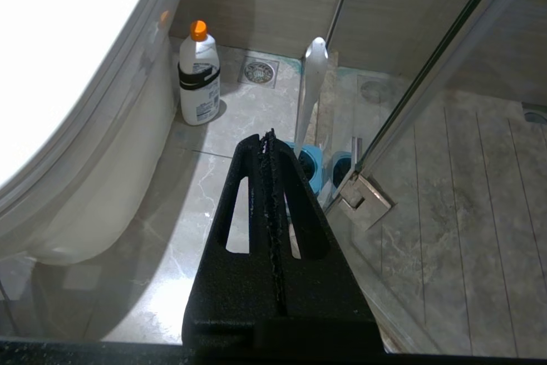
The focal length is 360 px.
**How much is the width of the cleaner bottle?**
approximately 8.4 centimeters

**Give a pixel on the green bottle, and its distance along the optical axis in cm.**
can't see any green bottle

